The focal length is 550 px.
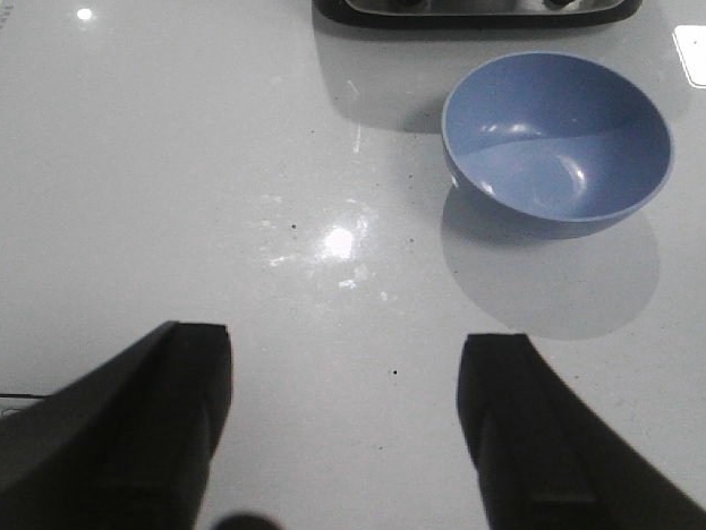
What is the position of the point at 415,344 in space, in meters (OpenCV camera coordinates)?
(0.036, 0.046, 0.325)

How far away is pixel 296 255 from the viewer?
355 mm

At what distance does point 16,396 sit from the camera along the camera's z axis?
12.35 inches

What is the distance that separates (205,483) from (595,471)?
6.2cm

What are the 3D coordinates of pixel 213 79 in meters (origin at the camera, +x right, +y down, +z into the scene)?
(-0.110, -0.146, 0.434)

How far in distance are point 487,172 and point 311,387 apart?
0.189 m

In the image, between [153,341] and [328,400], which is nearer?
[153,341]

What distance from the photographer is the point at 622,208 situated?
326 millimetres

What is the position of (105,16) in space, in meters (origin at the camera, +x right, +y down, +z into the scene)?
(-0.213, -0.215, 0.474)

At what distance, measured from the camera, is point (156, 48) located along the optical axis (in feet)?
1.486

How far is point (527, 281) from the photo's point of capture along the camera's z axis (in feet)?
1.129

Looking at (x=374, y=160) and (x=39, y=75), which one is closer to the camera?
(x=374, y=160)

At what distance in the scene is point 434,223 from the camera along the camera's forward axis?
36.6 cm

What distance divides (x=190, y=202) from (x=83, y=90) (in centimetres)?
14.7

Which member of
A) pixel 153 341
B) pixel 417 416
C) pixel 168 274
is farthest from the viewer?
pixel 168 274

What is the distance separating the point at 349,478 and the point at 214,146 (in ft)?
0.800

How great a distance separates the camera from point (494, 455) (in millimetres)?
89

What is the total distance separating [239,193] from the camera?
379mm

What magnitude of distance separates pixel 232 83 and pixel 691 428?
0.380 meters

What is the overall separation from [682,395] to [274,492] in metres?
0.224

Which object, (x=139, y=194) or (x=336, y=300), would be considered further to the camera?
(x=139, y=194)

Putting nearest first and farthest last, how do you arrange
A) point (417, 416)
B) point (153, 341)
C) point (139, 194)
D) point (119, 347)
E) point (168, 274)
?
point (153, 341) < point (417, 416) < point (119, 347) < point (168, 274) < point (139, 194)

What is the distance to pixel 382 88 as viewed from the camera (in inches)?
16.80
